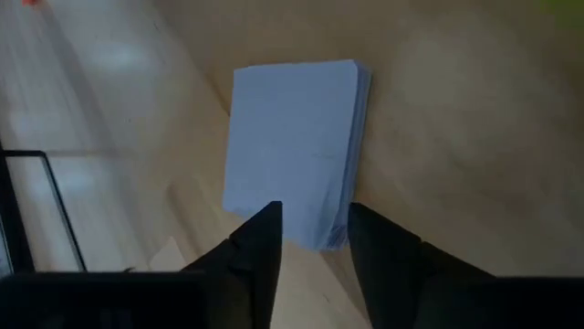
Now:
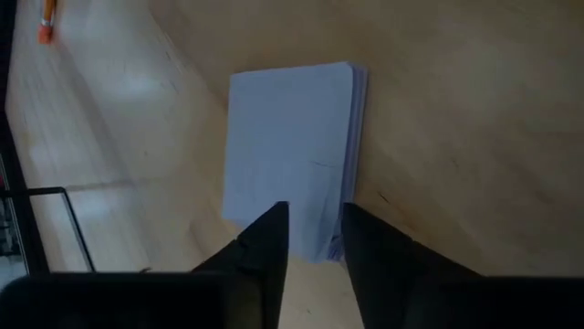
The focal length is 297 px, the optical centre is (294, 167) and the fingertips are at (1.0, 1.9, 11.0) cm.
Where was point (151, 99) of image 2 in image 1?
[138, 71]
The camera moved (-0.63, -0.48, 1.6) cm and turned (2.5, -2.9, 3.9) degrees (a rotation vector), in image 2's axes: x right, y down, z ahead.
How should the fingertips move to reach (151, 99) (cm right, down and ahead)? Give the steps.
Match in image 1: (138, 71)
Lens distortion: small
Without the rotation = (138, 71) rotated by (-2.5, 2.9, -3.9) degrees = (153, 97)
Shift in x = 153 − 151 = 2 px, too small to triangulate
Depth by eye ≈ 21.3 cm
Right of the camera = (x − centre x) × depth ÷ focal length = (151 − 294) × 21.3 ÷ 297 = -10.3 cm
Down from the camera = (y − centre y) × depth ÷ focal length = (99 − 167) × 21.3 ÷ 297 = -4.9 cm
From the fingertips = (right, down, depth) − fingertips = (-10.3, -4.9, 21.3) − (1.0, 1.9, 11.0) = (-11.3, -6.8, 10.3) cm
Between the fingers? no
